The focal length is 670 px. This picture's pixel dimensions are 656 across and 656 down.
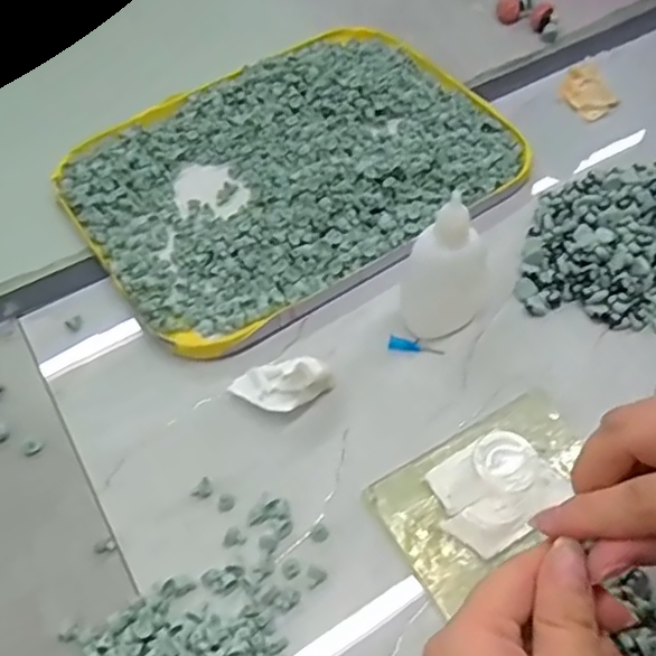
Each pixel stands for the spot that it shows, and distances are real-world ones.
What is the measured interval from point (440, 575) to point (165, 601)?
0.395ft

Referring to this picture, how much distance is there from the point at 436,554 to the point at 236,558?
0.089 metres

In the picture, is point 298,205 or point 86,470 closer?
point 86,470

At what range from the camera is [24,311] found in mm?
393

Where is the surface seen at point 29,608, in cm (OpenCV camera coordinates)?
(-13.0, 12.2, 29.4)

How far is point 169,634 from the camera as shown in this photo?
0.281 meters

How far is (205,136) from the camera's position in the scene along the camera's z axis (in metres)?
0.459

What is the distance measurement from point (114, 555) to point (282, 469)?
8.6cm

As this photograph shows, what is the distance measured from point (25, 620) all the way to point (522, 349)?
10.74 inches

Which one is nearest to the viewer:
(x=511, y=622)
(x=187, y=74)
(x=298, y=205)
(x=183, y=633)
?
(x=511, y=622)

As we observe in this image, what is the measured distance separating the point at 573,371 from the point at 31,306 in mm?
307

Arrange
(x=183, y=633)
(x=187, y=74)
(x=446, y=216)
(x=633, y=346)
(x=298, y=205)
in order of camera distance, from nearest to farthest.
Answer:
1. (x=183, y=633)
2. (x=446, y=216)
3. (x=633, y=346)
4. (x=298, y=205)
5. (x=187, y=74)

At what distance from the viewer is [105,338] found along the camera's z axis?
0.378 m

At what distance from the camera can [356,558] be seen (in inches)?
12.05

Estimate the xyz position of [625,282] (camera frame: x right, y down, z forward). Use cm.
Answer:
(16.5, -2.5, 37.5)

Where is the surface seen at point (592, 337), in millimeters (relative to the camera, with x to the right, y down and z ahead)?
(144, 5, 367)

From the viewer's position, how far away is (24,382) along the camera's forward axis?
1.187 feet

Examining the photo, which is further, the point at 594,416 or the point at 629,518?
the point at 594,416

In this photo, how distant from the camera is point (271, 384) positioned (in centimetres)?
35.3

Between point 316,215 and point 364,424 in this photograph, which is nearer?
point 364,424

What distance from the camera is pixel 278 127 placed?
1.501ft

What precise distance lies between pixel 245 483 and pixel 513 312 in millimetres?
174

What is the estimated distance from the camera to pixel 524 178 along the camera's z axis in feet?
1.401
